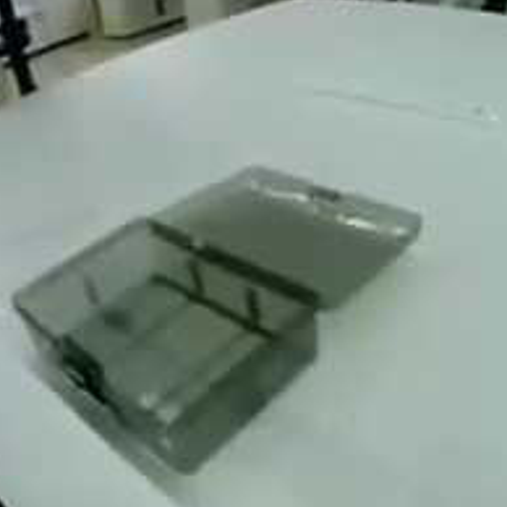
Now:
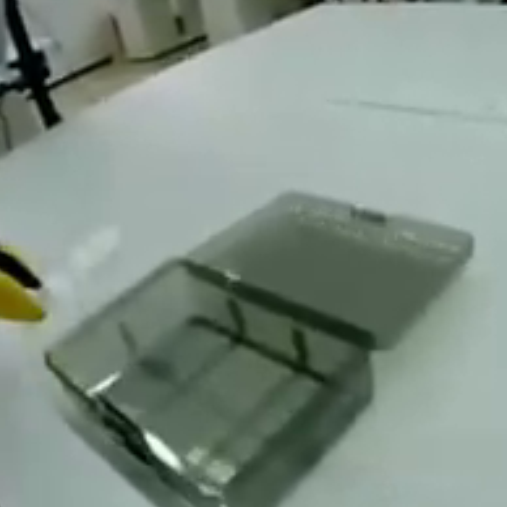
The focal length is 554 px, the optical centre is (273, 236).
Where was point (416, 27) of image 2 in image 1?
[391, 25]
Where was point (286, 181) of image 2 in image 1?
[251, 157]
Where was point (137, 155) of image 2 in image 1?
[109, 125]
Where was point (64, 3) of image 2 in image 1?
out of view
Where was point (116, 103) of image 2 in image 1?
[90, 76]
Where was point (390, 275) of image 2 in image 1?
[341, 247]
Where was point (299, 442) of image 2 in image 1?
[242, 390]
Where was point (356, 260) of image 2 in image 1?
[311, 231]
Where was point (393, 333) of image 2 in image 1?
[339, 296]
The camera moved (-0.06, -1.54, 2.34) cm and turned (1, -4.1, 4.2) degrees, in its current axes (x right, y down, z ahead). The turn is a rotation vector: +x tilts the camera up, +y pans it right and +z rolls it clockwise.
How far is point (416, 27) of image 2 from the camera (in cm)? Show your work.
Match in image 1: (391, 25)
Lens distortion: too large to triangulate
Estimated depth ≈ 96.9 cm
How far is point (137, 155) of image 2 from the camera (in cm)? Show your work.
Match in image 1: (109, 125)
Lens distortion: too large to triangulate
Estimated depth ≈ 69.0 cm
